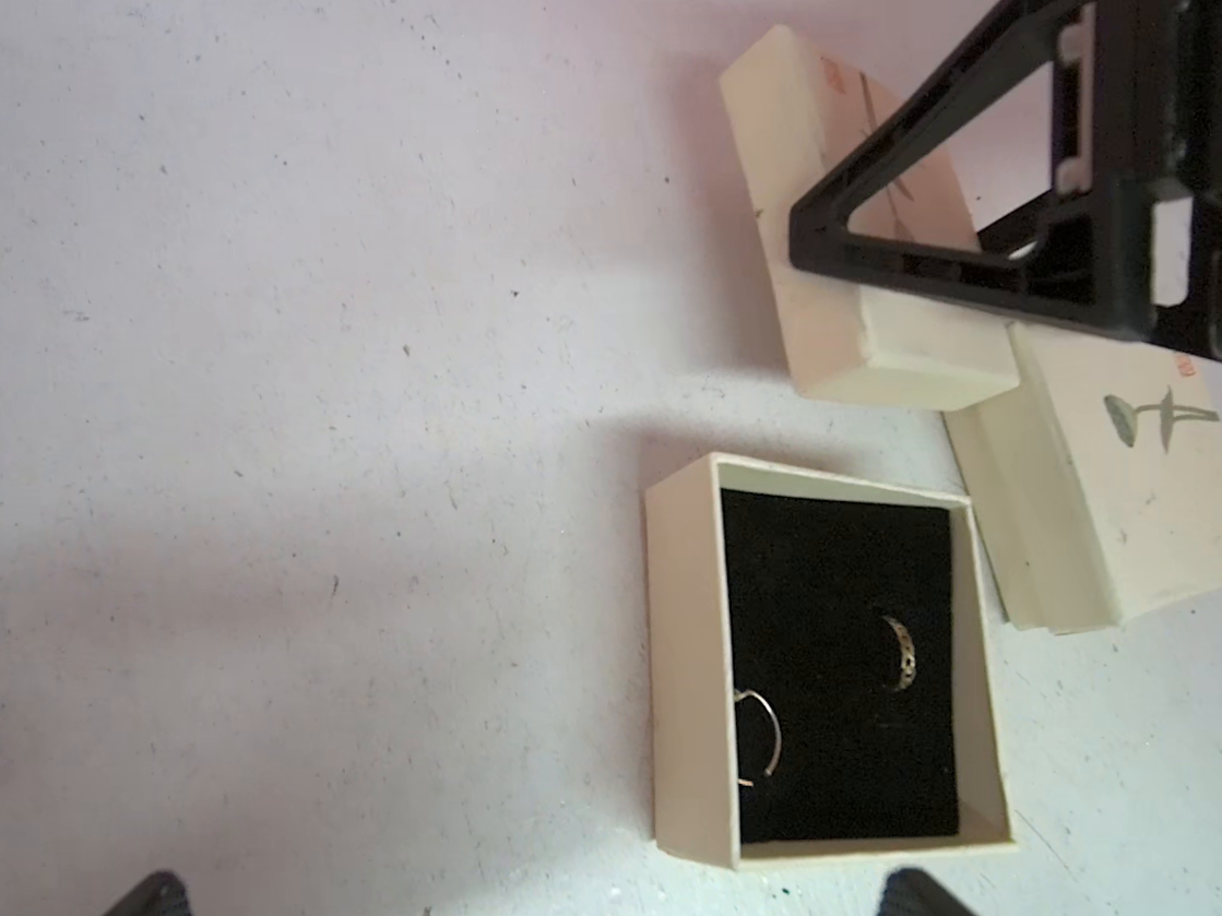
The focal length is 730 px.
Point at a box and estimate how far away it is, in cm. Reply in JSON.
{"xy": [693, 587], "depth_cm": 17.7}
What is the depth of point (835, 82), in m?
0.205
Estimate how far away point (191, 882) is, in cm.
14.1
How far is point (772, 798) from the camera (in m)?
0.172
